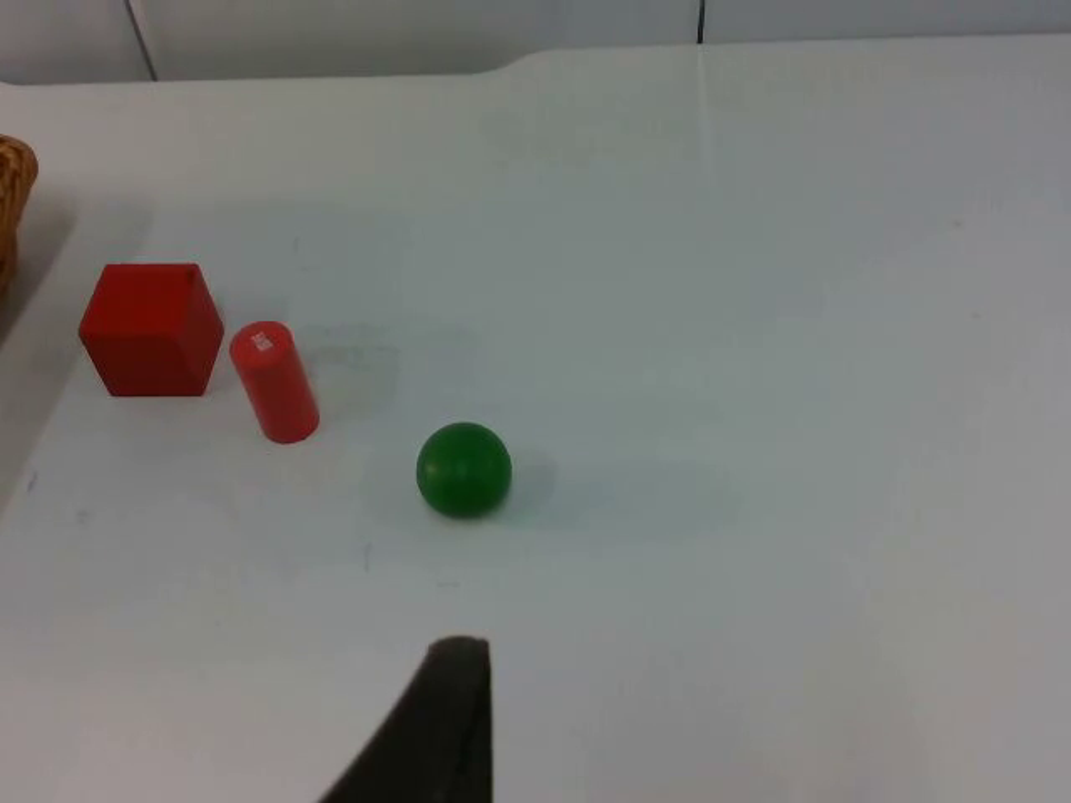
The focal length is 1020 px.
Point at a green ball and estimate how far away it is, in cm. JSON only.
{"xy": [464, 470], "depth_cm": 44.8}
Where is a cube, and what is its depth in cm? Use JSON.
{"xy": [153, 328], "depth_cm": 49.2}
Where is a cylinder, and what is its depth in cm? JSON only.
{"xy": [276, 382], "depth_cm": 47.1}
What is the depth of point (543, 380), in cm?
52.3
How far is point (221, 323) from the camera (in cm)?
56.0
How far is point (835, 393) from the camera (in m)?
0.509
